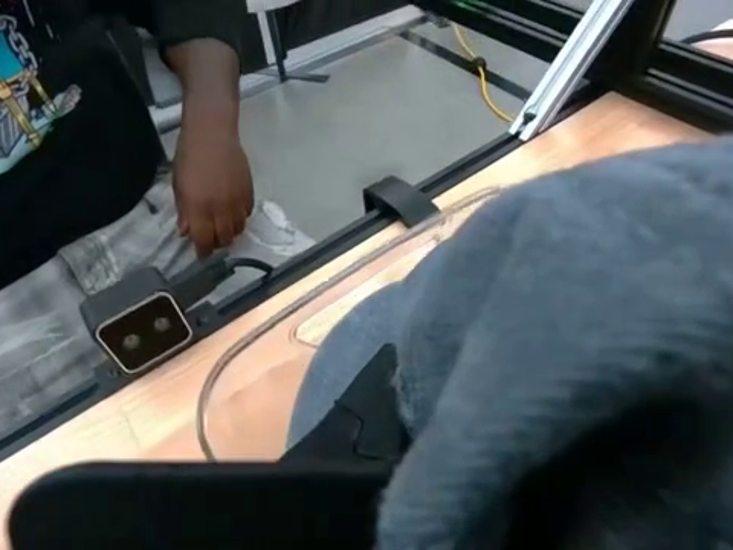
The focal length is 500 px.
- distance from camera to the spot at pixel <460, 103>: 187 cm
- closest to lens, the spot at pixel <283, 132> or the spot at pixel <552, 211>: the spot at pixel <552, 211>
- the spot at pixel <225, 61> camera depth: 56 cm
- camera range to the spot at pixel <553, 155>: 39 cm
